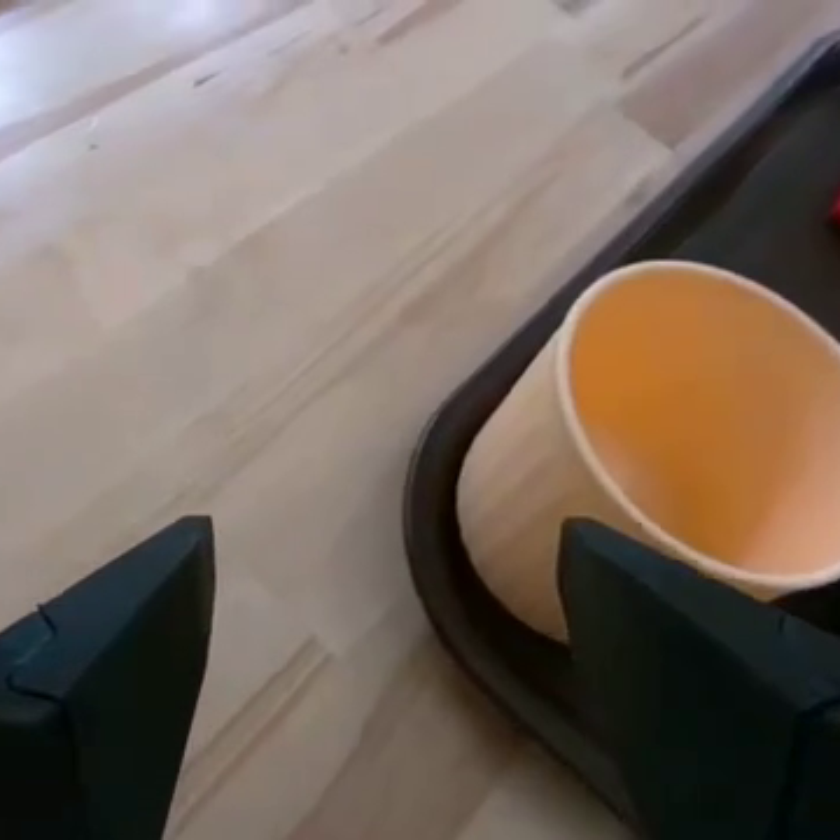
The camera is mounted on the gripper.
From the camera's view, which way would the cup seen at (684, 428) have to be slid to move it toward the gripper, right or left?
Options: right | left
left
With respect to the cup seen at (684, 428), does a leftward slide of the gripper in the camera image move it toward it or away from it?
Options: toward it | away from it
away from it
